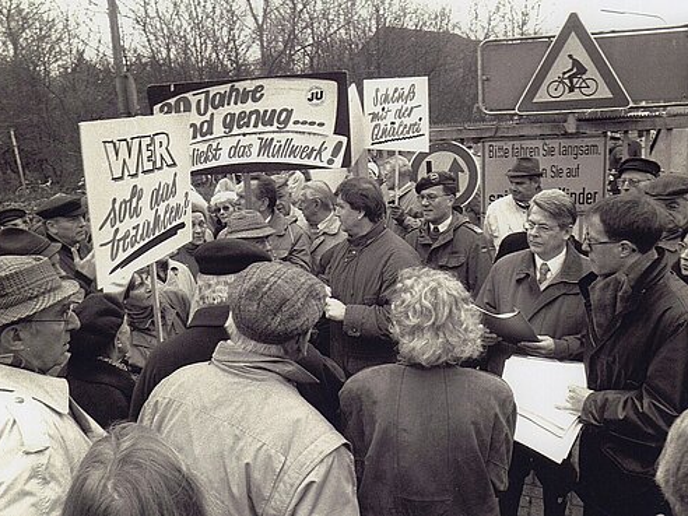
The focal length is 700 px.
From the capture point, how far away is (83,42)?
14249mm

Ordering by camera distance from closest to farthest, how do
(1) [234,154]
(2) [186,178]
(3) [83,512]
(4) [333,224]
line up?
(3) [83,512]
(2) [186,178]
(1) [234,154]
(4) [333,224]

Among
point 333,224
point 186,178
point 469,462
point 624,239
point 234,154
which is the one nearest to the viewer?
point 469,462

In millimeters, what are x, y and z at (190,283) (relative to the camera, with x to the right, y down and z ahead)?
(-1026, 169, 4660)

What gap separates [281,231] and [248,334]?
3978 millimetres

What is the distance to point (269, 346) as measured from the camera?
202 cm

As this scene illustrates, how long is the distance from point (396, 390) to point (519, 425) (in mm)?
783

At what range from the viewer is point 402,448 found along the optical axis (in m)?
2.29

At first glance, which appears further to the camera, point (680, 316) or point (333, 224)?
point (333, 224)

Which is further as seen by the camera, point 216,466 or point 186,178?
point 186,178

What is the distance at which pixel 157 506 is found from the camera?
3.88 feet

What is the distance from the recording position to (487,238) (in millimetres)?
5326

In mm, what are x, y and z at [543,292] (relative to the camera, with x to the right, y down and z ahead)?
(973, 171, 3418)

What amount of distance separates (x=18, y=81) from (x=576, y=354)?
13030 millimetres

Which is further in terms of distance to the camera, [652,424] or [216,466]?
[652,424]

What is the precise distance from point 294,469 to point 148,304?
8.18 ft

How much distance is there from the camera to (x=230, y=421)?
1904 mm

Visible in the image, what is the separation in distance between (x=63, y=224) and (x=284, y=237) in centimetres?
192

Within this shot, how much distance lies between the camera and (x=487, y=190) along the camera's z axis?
5769mm

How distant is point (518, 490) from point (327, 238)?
2888 mm

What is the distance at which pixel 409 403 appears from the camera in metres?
2.30

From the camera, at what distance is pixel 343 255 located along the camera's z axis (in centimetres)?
416

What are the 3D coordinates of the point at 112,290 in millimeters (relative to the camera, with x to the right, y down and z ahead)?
(-1267, 176, 3801)
